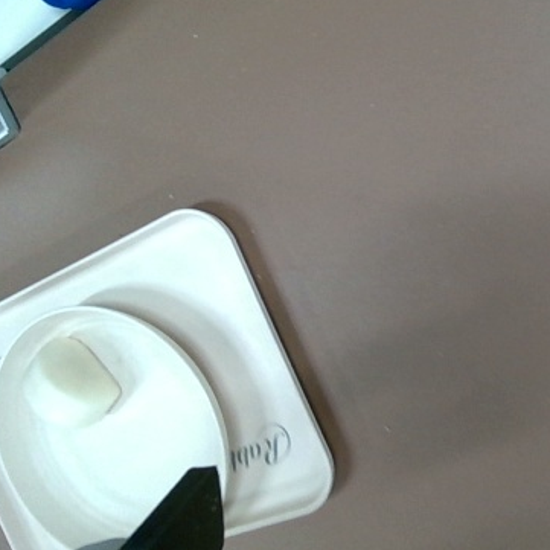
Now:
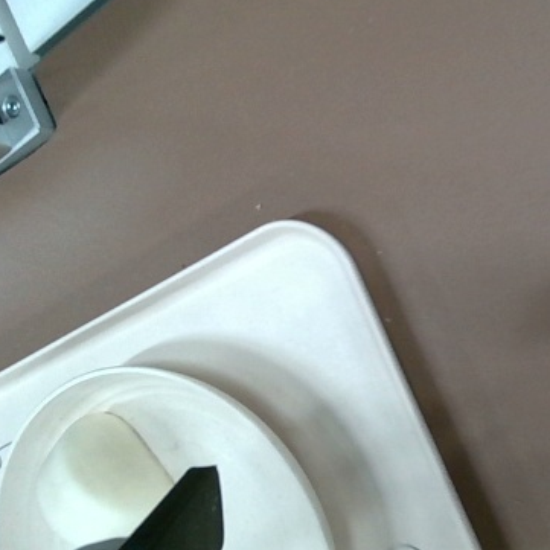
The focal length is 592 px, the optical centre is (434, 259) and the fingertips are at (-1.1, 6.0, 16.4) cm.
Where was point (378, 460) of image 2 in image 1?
[254, 369]
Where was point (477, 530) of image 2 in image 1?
[319, 416]
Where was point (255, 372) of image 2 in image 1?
[171, 310]
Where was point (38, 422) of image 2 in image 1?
[20, 344]
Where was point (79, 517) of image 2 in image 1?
[54, 406]
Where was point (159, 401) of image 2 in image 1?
[106, 329]
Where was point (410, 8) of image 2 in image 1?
[271, 63]
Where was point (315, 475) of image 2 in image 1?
[213, 381]
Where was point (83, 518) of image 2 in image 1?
[57, 406]
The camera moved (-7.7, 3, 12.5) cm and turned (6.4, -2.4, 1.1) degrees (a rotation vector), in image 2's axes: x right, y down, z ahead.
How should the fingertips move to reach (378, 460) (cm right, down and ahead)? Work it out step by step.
Match in image 1: (254, 369)
Lens distortion: small
Without the rotation = (254, 369) rotated by (-6.4, 2.4, -1.1) degrees = (279, 441)
Parallax in x = 279 − 378 = -99 px
Pixels from centre = 279 − 434 = -155 px
Depth = (focal length × move right − pixels from centre × move ahead) / parallax = (592 × (-7.7) − (-155) × 12.5) / (-99) = (-4558.4 − (-1937.5)) / (-99) = -2620.9 / (-99) = 26.5 cm
Right of the camera = (x − centre x) × depth / focal length = (378 − 434) × 26.5 / 592 = -2.5 cm
Down from the camera = (y − centre y) × depth / focal length = (460 − 259) × 26.5 / 592 = 9.0 cm
Offset = (right, down, depth) − fingertips = (-2.5, 9.0, 26.5) − (-1.1, 6.0, 16.4) = (-1.4, 3.0, 10.1) cm
Is that point where the fingertips would close? no
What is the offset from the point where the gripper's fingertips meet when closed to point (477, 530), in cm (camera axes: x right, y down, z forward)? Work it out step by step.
Match in image 1: (319, 416)
Lens distortion: small
Without the rotation = (319, 416) rotated by (-6.4, 2.4, -1.1) degrees = (345, 490)
Parallax in x = 345 − 477 = -132 px
Pixels from centre = 345 − 434 = -89 px
Depth = (focal length × move right − pixels from centre × move ahead) / parallax = (592 × (-7.7) − (-89) × 12.5) / (-132) = (-4558.4 − (-1112.5)) / (-132) = -3445.9 / (-132) = 26.1 cm
Right of the camera ≈ 1.9 cm
Down from the camera ≈ 12.1 cm
Offset = (right, down, depth) − fingertips = (1.9, 12.1, 26.1) − (-1.1, 6.0, 16.4) = (3.0, 6.1, 9.7) cm
Is that point where the fingertips would close? no
